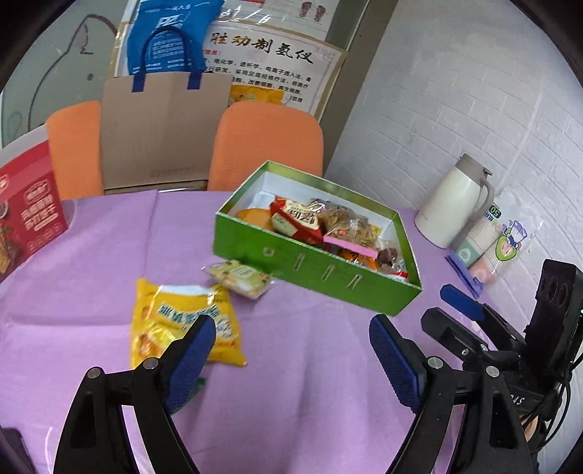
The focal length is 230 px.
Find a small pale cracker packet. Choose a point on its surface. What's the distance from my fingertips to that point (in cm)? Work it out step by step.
Where the fingertips would meet: at (292, 314), depth ≈ 13.1 cm
Small pale cracker packet: at (238, 278), depth ≈ 23.6 cm
Forward = object depth - fingertip depth = 23.6 - 13.1 = 10.5 cm
Right of the fingertips ≈ -5.8 cm
Down from the fingertips ≈ -1.1 cm
Distance = √(forward² + right² + down²) = √(10.5² + (-5.8)² + (-1.1)²) = 12.0 cm
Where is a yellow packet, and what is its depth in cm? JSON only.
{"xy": [182, 320], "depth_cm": 18.2}
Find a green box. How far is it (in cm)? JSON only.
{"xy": [313, 280], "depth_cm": 28.4}
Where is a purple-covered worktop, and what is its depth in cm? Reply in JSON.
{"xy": [277, 382], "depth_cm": 19.9}
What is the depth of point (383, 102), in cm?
72.0
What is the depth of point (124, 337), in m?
0.173
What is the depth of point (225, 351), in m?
0.188
